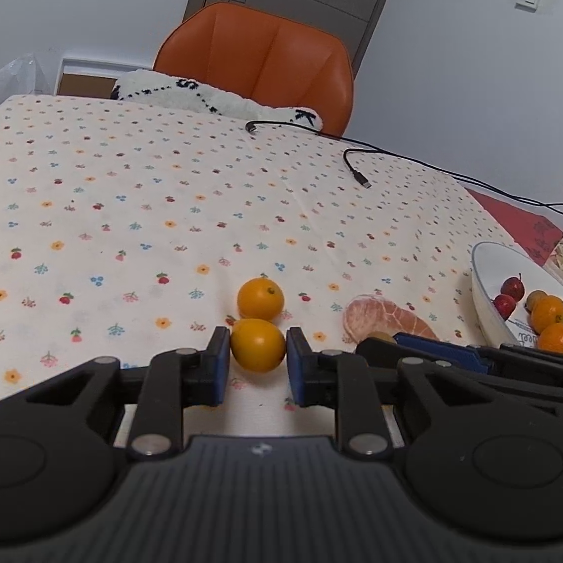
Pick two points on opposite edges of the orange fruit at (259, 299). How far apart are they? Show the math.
Real size ≈ 2.5 cm
Edge pixels: (237, 299), (283, 299)
Size in the image = 283 - 237 = 46 px
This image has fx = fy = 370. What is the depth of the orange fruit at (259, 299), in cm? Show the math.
Distance = focal length · real size / size in the image = 370 · 2.5 / 46 = 20.1 cm
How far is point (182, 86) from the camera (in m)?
0.741
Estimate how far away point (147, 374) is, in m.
0.088
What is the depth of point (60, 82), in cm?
128.7
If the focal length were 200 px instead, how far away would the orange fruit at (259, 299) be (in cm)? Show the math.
Distance = focal length · real size / size in the image = 200 · 2.5 / 46 = 10.9 cm
